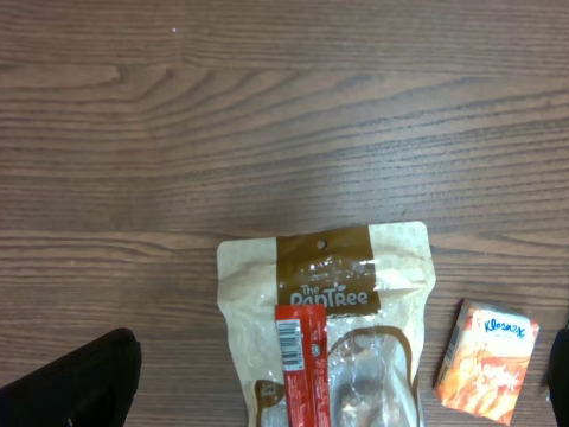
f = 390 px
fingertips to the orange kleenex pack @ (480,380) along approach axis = 4.6 inches
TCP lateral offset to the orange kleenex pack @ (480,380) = 3.9 inches right
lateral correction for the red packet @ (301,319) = left
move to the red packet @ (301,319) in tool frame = 0.9 inches left, 4.0 inches down and 5.0 inches forward
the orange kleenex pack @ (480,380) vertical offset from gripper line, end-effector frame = 5.8 inches down
